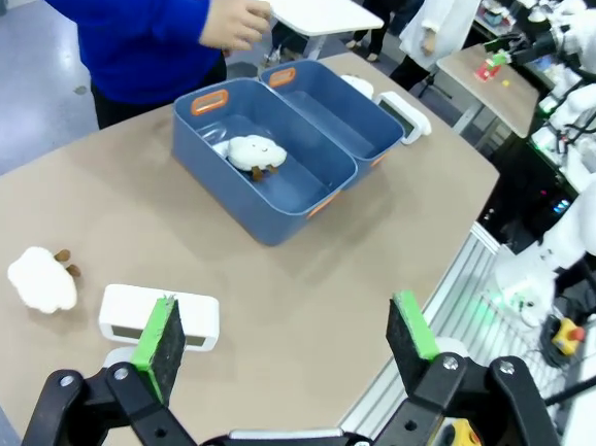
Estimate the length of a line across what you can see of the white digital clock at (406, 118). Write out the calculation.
Physical span ≈ 13.4 cm
Edge pixels: (389, 92), (419, 137)
Apparent span = √((419 - 389)² + (137 - 92)²) = 54 px
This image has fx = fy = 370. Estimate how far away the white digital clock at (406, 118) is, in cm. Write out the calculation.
Depth = focal length · physical span / apparent span = 370 · 13.4 / 54 = 91.8 cm
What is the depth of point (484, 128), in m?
3.127
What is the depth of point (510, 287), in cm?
84.3
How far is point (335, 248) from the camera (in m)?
0.607
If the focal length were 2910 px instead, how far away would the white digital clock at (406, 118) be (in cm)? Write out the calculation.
Depth = focal length · physical span / apparent span = 2910 · 13.4 / 54 = 722.1 cm
